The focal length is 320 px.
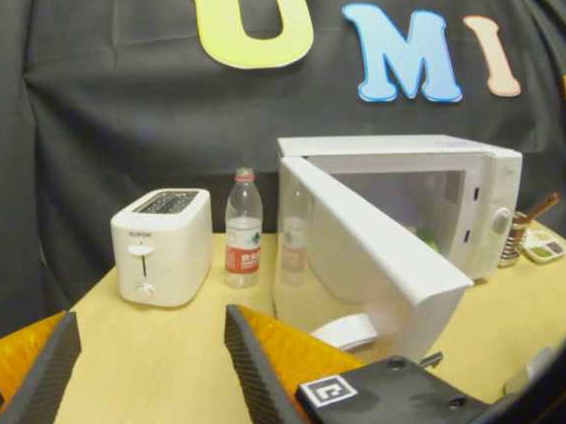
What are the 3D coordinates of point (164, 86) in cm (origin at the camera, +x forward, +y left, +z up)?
(70.4, 28.5, 36.3)

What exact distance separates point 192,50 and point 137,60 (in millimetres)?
154

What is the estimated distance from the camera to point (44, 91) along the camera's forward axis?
626mm

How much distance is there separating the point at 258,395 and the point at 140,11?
3.147ft

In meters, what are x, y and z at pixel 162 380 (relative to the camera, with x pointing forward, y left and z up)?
(0.341, 0.126, -0.255)

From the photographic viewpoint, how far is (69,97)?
65.2cm

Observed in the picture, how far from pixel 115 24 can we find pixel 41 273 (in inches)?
34.23

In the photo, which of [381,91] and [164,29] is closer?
[164,29]

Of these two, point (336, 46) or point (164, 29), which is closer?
point (164, 29)

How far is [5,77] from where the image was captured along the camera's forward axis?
1.660 ft

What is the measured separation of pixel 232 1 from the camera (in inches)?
27.06

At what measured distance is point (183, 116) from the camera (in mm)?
738

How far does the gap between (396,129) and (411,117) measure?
6.9 centimetres

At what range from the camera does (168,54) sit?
0.687 metres

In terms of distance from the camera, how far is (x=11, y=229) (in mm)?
585

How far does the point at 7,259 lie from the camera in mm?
572

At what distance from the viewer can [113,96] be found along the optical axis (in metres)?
0.683

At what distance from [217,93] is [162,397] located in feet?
2.426

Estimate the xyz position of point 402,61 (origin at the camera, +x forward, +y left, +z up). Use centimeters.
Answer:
(79.7, -40.1, 45.0)

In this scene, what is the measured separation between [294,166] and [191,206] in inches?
8.52
